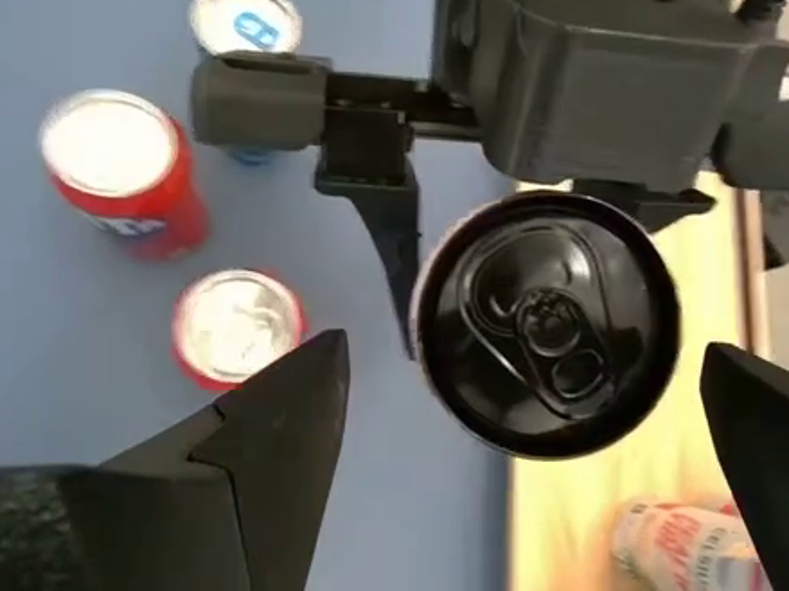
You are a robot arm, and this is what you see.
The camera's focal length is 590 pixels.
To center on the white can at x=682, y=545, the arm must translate right.
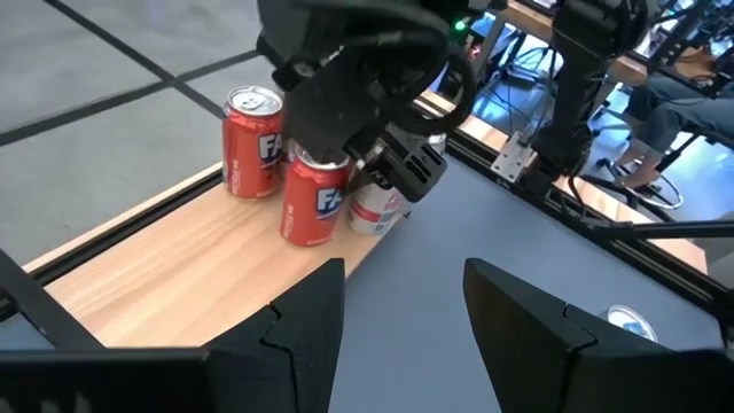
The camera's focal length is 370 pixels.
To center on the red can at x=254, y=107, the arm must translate left.
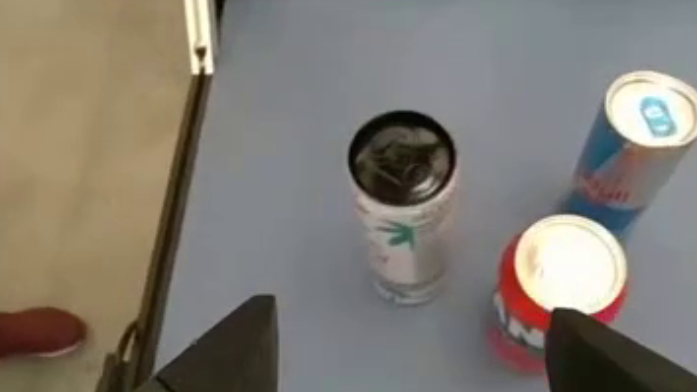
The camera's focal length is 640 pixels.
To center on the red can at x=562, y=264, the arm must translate right.
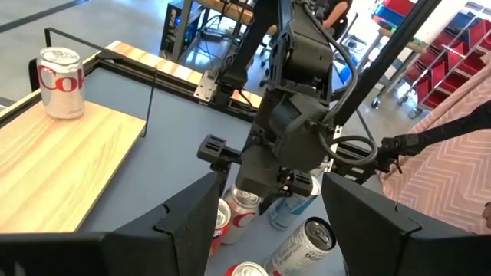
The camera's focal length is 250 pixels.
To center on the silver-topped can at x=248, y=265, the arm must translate left.
